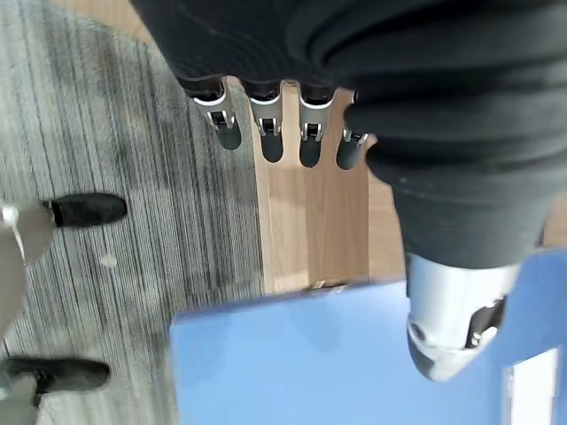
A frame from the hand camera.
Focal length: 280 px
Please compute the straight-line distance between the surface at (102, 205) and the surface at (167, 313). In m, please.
Approximately 0.27 m.
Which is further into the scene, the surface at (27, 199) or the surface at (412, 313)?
The surface at (27, 199) is more distant.
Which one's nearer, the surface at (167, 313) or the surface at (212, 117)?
The nearer one is the surface at (212, 117).
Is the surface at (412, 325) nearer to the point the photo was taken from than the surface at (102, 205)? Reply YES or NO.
YES
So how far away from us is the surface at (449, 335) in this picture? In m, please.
I'd say 0.08 m.
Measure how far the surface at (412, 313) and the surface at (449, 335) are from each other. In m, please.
About 0.01 m, straight-line.
